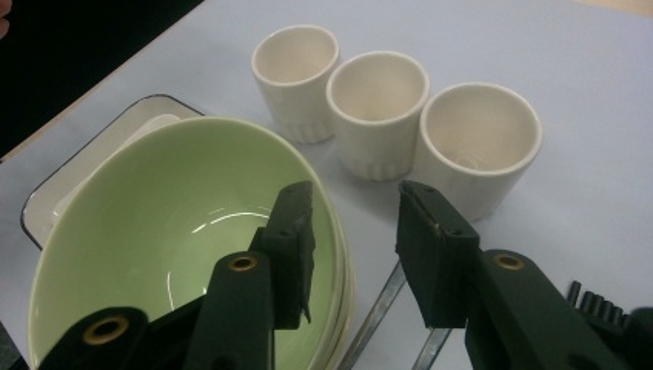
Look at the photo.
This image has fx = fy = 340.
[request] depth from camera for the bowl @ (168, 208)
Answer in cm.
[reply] Measured from the camera, the bowl @ (168, 208) is 17.1 cm away.
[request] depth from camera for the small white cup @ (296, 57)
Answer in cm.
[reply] Measured from the camera, the small white cup @ (296, 57) is 25.4 cm away.
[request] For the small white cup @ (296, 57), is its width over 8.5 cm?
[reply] No.
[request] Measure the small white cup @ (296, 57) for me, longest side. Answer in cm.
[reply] The longest side of the small white cup @ (296, 57) is approximately 8.4 cm.
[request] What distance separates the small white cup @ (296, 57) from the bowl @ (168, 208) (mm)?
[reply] The vector from the small white cup @ (296, 57) to the bowl @ (168, 208) has a length of 149 mm.
